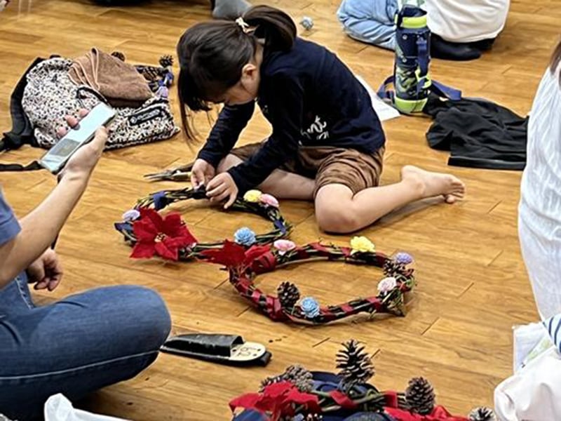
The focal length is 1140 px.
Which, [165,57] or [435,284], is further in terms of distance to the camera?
[165,57]

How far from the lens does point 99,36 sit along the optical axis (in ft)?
12.3

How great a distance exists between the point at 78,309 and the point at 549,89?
81 cm

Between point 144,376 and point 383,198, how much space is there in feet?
2.56

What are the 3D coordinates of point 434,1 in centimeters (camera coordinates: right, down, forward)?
(48, -65, 356)

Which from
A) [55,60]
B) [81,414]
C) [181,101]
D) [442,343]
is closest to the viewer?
[81,414]

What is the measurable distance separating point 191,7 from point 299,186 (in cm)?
167

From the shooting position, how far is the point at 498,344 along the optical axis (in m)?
2.02

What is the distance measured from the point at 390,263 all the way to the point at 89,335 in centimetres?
71

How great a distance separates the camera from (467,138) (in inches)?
113

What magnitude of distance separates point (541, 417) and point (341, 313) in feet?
2.46

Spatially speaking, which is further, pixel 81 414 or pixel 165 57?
pixel 165 57

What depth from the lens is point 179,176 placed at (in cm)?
271

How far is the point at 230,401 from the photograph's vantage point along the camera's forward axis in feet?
6.00

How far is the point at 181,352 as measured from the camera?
1.99m

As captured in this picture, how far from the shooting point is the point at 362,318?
6.89ft

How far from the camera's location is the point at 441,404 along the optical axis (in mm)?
1844

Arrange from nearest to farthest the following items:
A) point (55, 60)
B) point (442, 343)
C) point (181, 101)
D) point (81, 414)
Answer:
1. point (81, 414)
2. point (442, 343)
3. point (181, 101)
4. point (55, 60)

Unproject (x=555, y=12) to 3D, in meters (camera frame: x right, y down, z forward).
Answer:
(0.99, -0.72, 4.11)

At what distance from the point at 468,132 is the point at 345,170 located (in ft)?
1.74

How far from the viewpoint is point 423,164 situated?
2.78m

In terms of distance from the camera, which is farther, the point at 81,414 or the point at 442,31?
the point at 442,31

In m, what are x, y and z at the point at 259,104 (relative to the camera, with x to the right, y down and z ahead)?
(-0.05, -0.24, 2.56)
